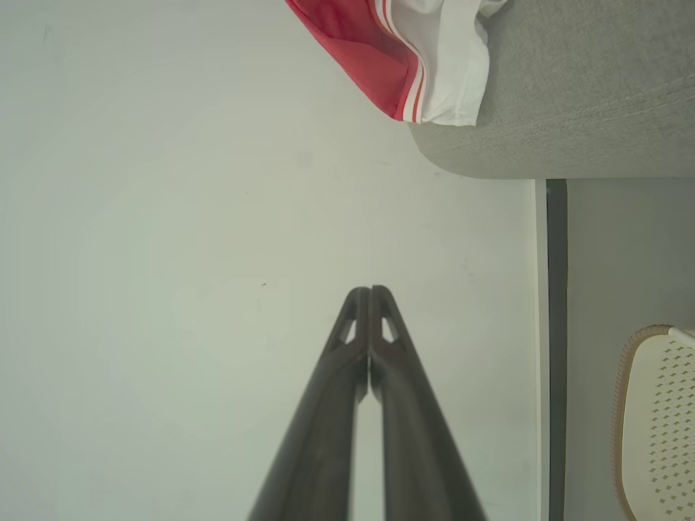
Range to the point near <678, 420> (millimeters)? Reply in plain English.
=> Roughly 401 mm from the viewpoint.
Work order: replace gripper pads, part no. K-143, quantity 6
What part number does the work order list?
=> K-143
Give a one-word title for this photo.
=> Gripper
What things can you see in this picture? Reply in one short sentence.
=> A gripper, a red and white cloth, a grey upholstered piece of furniture, a pale floor or panel, and a cream perforated object with a tan rim.
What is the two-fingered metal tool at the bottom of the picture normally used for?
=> Gripping and picking up objects
